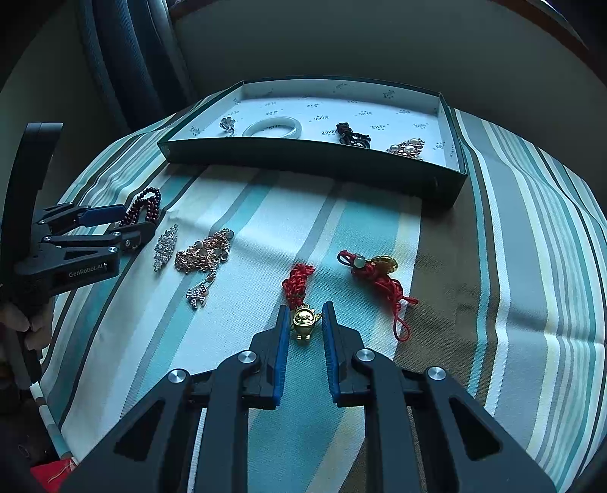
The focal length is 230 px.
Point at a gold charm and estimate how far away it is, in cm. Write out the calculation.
Position in the image: (304, 317)
Edge pixels: (296, 336), (311, 308)
Apparent span = √((311 − 296)² + (336 − 308)²) = 32 px
Physical span ≈ 1.7 cm
Distance = focal length × physical span ÷ apparent span = 230 × 1.7 ÷ 32 = 12.2 cm
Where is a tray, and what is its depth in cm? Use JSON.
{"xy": [389, 112], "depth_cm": 25.1}
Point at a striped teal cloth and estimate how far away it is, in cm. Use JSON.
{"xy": [507, 274], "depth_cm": 12.1}
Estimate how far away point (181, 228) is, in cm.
17.5
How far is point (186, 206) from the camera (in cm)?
19.0
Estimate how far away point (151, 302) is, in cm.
14.1
